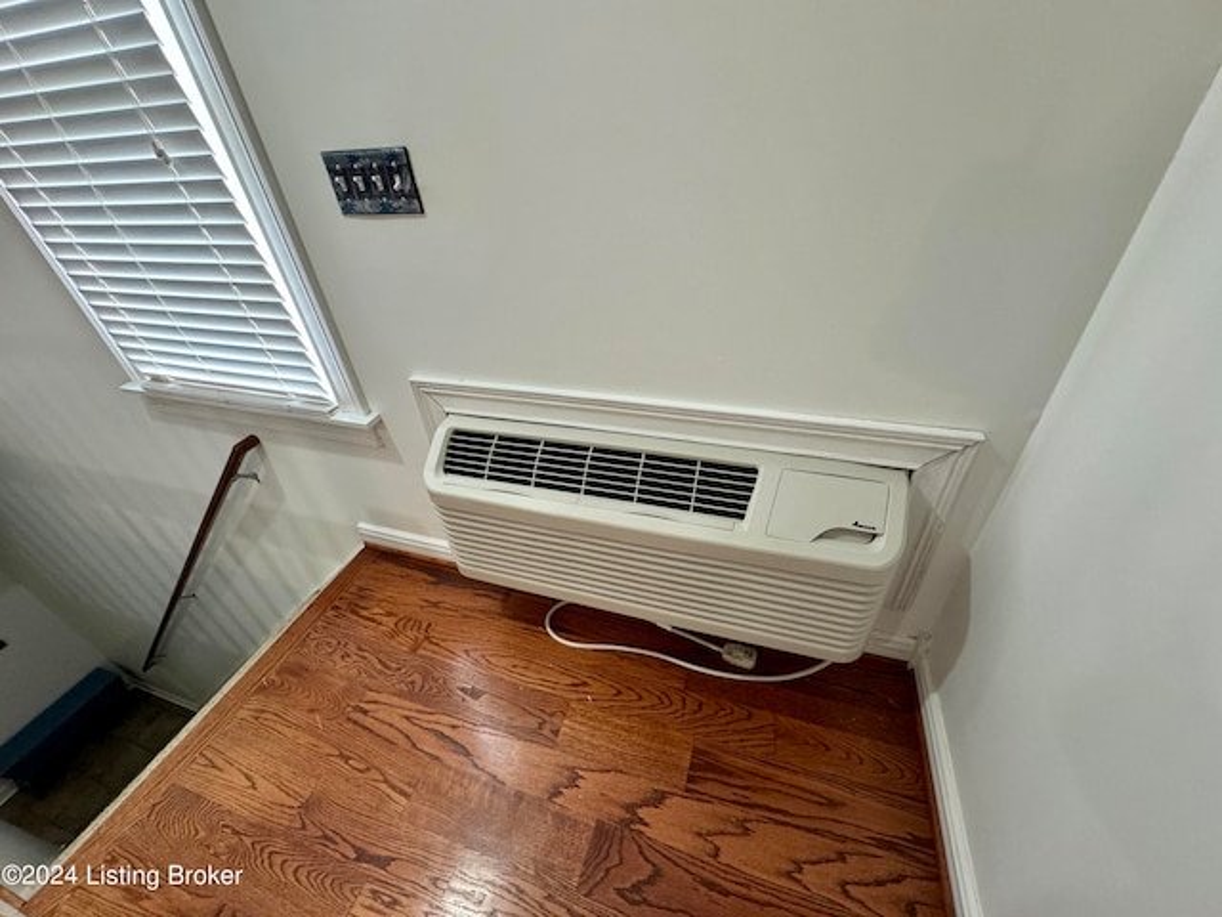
**Question:** Let me know the length of the window sill located at (x=266, y=417).
Options: 1.5 feet | 2.5 feet | 4.2 feet | 7.0 feet
**Answer:** 2.5 feet

**Question:** wondering how long the wall-mounted air conditioner unit located at (x=674, y=530) is
Options: 3.4 feet | 2.3 feet | 4.9 feet
**Answer:** 3.4 feet

**Question:** If you measured the longest edge of the air conditioner vent grille located at (x=604, y=472) and of the window blind slat located at (x=125, y=195), which would be greater?
Options: the air conditioner vent grille | the window blind slat
**Answer:** the air conditioner vent grille

**Question:** What's the distance to the window sill located at (x=266, y=417) from the camera position?
Options: 5.6 feet | 1.5 feet | 10.9 feet | 2.9 feet
**Answer:** 5.6 feet

